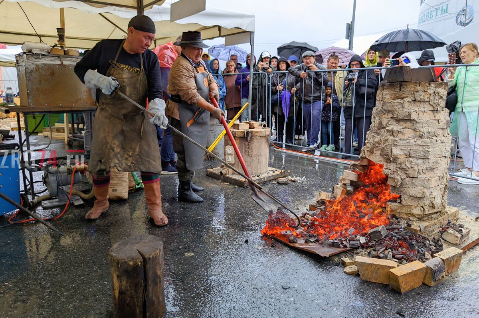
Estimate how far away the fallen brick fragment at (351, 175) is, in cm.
434.6
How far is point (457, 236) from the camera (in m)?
3.506
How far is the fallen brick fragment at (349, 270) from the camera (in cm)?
297.5
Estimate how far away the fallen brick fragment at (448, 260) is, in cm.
297.3
